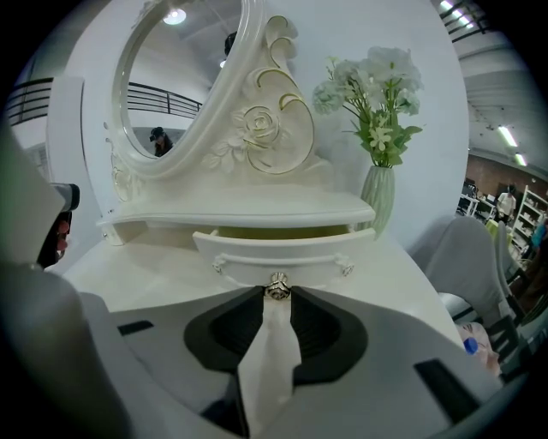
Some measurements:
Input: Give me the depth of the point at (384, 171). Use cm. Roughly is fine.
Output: 14 centimetres
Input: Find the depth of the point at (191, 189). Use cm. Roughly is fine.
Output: 25 centimetres
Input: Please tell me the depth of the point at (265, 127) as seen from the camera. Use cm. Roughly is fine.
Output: 17 centimetres
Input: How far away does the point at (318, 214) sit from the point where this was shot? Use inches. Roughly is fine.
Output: 5 inches
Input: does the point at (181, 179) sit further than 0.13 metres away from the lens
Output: yes
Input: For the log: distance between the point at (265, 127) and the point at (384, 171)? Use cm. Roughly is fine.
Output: 18 centimetres
